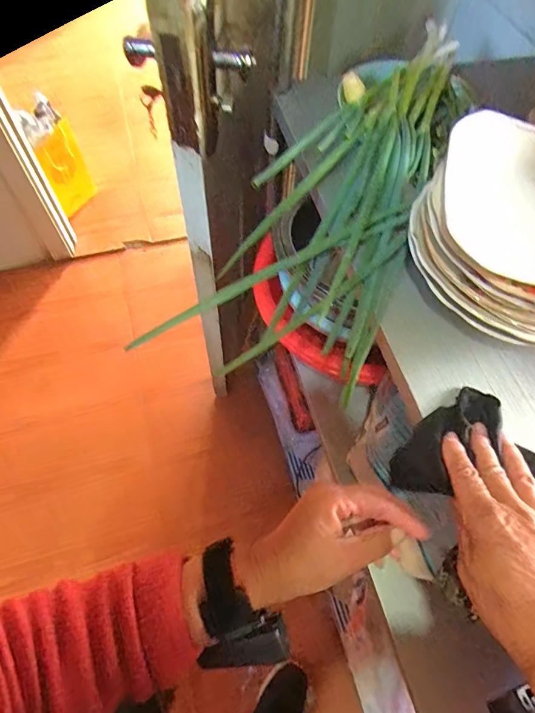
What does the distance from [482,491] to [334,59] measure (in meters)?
1.274

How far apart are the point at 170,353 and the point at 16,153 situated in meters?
0.892

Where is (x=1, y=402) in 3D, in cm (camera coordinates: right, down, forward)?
(-80.8, 14.1, 129.1)

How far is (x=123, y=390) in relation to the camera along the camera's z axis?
129.6cm

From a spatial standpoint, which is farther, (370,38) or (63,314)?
(63,314)

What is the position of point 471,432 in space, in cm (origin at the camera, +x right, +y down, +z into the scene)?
(17.2, 6.4, 35.9)

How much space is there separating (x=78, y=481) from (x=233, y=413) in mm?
472

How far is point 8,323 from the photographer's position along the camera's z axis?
1376 mm

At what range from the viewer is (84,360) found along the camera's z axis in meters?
1.338

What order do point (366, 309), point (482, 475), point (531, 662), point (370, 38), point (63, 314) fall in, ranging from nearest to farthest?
1. point (531, 662)
2. point (482, 475)
3. point (366, 309)
4. point (370, 38)
5. point (63, 314)

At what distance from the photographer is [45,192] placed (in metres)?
1.561

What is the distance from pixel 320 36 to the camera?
1.124 meters

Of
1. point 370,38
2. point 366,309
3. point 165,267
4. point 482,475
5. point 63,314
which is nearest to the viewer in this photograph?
point 482,475

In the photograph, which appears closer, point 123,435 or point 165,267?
point 123,435

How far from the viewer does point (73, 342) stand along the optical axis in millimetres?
1341

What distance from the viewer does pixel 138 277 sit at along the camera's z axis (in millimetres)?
1475

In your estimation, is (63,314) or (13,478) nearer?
(13,478)

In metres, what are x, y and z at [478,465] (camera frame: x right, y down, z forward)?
(0.164, 0.085, 0.330)

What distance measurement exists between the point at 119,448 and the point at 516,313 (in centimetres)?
112.9

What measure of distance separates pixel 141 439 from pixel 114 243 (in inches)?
29.69

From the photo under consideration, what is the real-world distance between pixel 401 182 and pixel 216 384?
0.900 meters

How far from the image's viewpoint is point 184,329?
1.344 meters

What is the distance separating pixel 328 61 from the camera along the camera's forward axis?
47.75 inches
